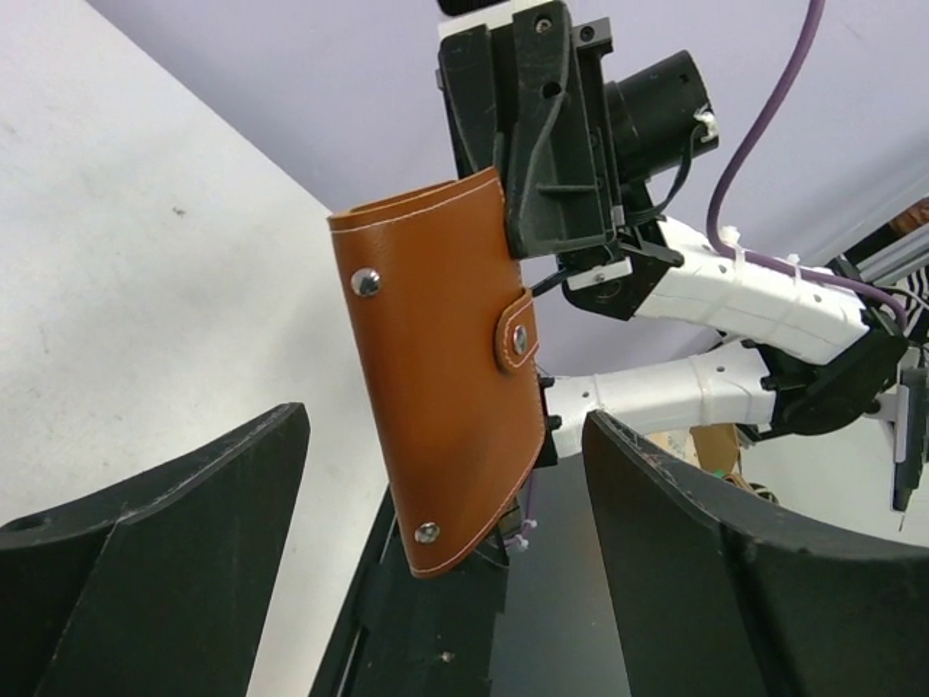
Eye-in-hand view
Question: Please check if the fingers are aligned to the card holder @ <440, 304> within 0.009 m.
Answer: No.

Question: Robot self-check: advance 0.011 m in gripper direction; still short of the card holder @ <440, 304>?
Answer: Yes.

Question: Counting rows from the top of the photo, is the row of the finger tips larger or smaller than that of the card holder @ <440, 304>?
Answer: Larger.

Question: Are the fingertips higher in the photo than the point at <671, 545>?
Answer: Yes.

